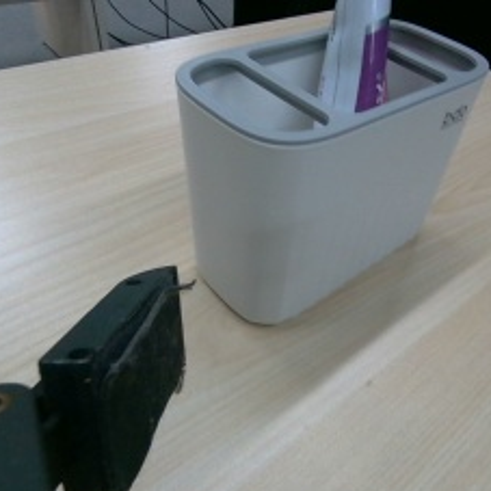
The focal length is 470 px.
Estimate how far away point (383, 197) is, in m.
0.23
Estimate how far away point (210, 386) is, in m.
0.21
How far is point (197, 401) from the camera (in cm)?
20.7
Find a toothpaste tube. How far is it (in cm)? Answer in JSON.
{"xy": [351, 81], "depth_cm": 22.3}
